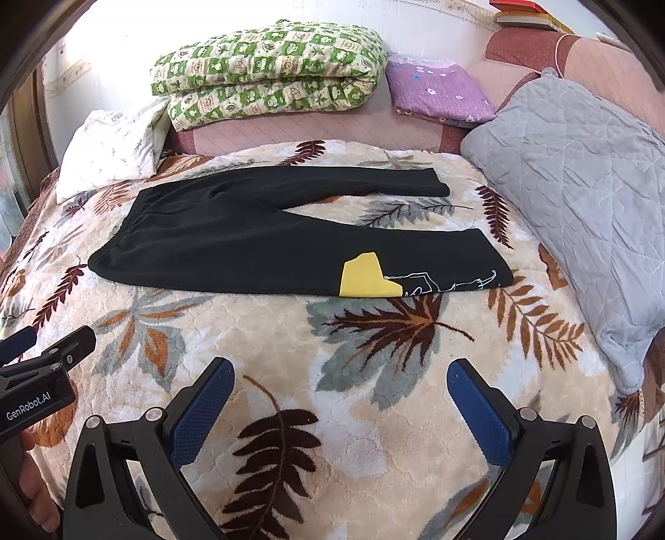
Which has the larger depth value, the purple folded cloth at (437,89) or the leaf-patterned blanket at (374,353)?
purple folded cloth
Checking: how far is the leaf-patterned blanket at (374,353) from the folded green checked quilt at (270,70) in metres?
0.486
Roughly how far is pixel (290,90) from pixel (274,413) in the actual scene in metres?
0.531
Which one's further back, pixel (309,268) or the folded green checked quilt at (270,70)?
folded green checked quilt at (270,70)
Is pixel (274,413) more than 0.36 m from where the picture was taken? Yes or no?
No.
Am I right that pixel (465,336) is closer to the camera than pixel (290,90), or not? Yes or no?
Yes.
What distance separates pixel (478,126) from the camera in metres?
0.456
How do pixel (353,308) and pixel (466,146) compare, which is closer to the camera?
pixel (353,308)
